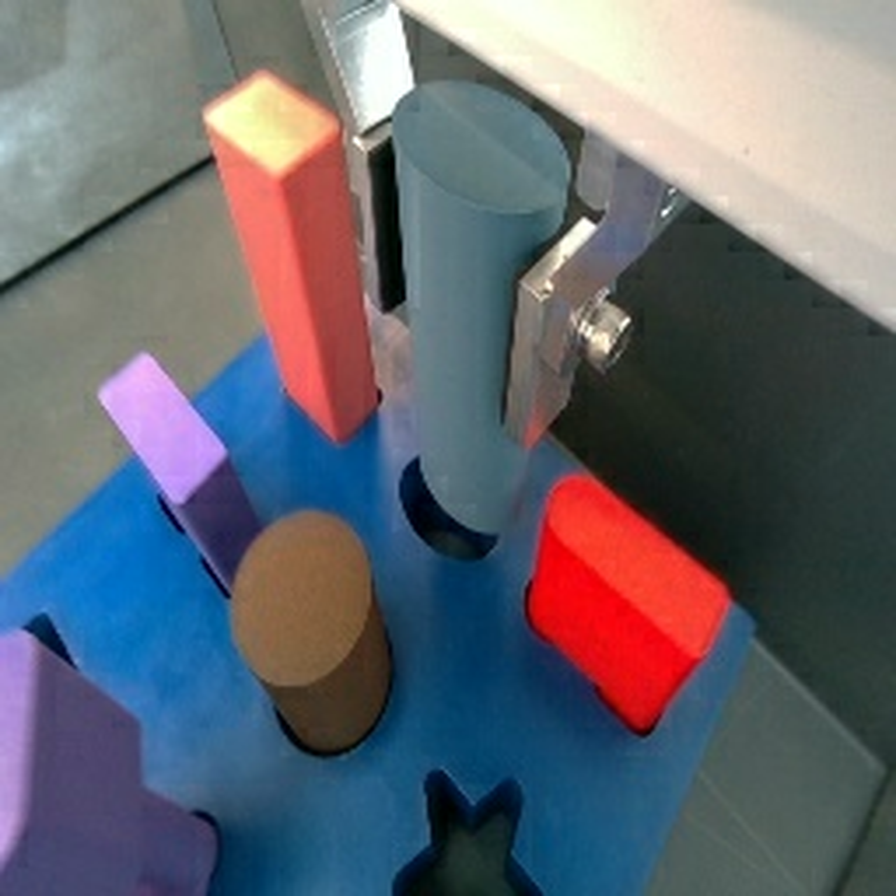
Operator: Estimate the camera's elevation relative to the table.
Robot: 24.1 cm.
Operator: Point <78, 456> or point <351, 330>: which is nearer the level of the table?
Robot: Point <78, 456>.
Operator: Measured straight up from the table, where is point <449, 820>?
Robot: 0.0 cm.
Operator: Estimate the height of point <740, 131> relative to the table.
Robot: 20.4 cm.
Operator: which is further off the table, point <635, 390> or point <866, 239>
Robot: Point <866, 239>.
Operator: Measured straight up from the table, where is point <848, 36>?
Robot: 21.1 cm.
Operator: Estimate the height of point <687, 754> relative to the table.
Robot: 4.9 cm.
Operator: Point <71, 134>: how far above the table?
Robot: 3.7 cm.
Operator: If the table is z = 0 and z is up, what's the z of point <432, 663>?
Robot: 4.9 cm.
